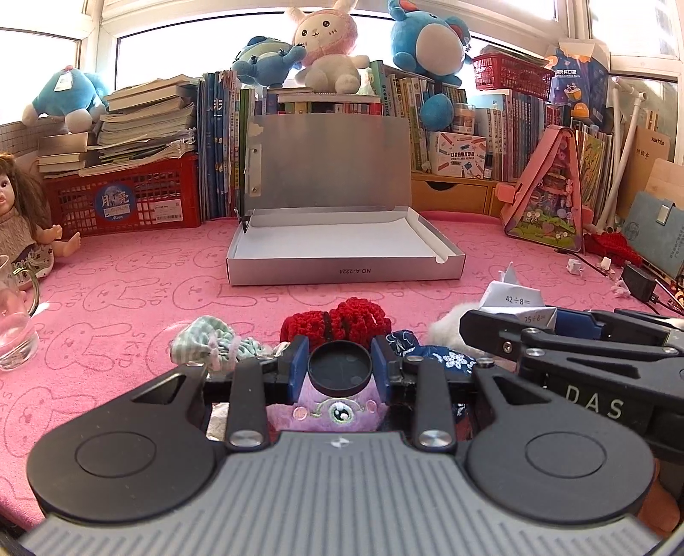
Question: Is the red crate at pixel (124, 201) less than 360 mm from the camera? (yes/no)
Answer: No

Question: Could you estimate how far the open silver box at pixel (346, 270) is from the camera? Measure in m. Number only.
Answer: 0.373

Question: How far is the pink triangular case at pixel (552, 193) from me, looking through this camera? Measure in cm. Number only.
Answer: 52.4

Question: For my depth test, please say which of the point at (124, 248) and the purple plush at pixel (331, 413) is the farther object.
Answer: point at (124, 248)

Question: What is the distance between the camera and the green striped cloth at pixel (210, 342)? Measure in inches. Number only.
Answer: 8.2

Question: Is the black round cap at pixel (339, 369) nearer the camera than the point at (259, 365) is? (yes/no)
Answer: No

